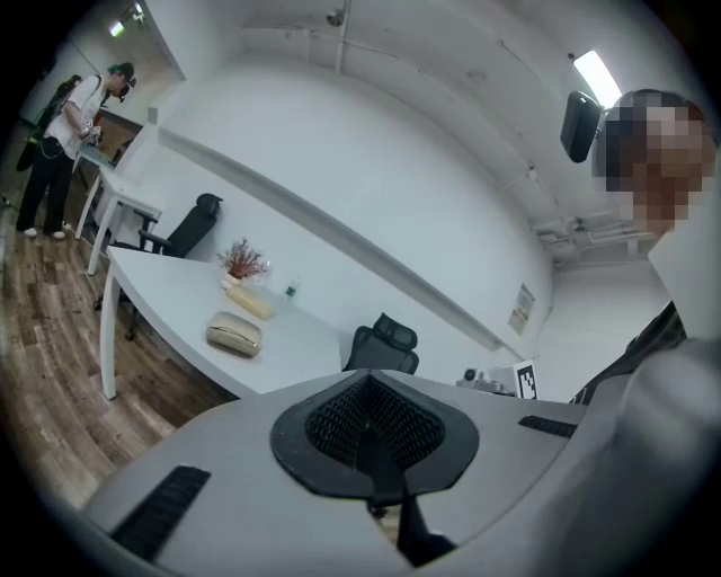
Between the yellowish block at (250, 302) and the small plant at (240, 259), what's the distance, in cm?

approx. 21.4cm

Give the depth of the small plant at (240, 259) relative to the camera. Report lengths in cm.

approx. 70.5cm

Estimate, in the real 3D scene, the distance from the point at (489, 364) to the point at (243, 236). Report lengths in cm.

approx. 285.4cm

